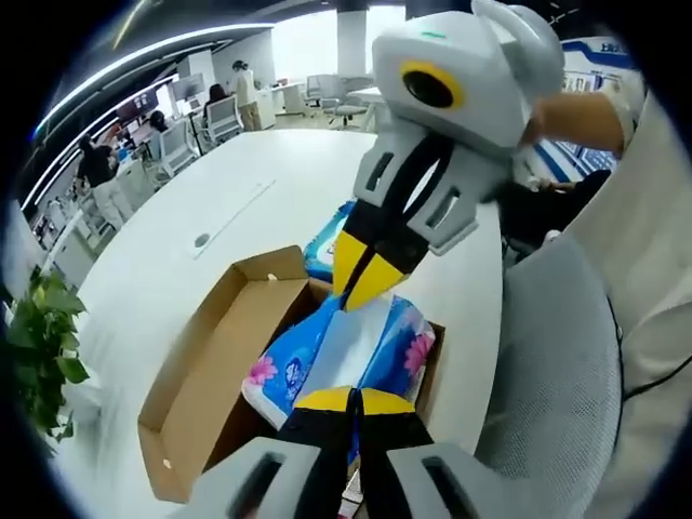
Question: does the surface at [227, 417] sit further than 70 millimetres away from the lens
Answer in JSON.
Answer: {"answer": true}

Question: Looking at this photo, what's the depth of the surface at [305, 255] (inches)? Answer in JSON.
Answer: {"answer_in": 13.0}

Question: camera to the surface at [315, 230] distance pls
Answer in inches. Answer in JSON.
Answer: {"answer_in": 16.4}

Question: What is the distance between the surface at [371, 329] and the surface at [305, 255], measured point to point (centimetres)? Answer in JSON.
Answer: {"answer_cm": 21.6}

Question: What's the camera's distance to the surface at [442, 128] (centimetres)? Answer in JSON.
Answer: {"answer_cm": 8.9}

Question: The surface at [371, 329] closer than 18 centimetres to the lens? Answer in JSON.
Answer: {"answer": true}

